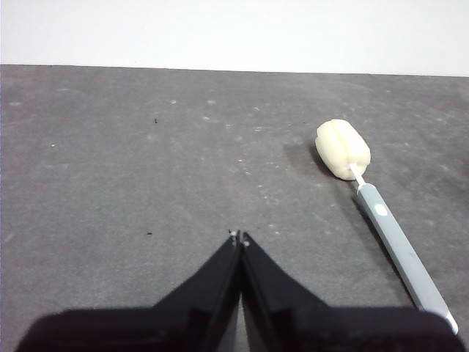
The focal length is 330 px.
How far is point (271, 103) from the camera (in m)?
0.608
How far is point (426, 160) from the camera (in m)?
0.470
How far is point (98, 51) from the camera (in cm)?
68.3
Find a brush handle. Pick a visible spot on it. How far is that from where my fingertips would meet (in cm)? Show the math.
Where the fingertips would meet: at (242, 256), depth: about 12.3 cm
Brush handle: at (426, 295), depth: about 25.4 cm
Ahead = object depth - fingertip depth = 25.4 - 12.3 = 13.1 cm
Right of the fingertips: about 14.0 cm
Down from the fingertips: about 6.1 cm
Straight-line distance = sqrt(ahead^2 + right^2 + down^2) = sqrt(13.1^2 + 14.0^2 + 6.1^2) = 20.1 cm
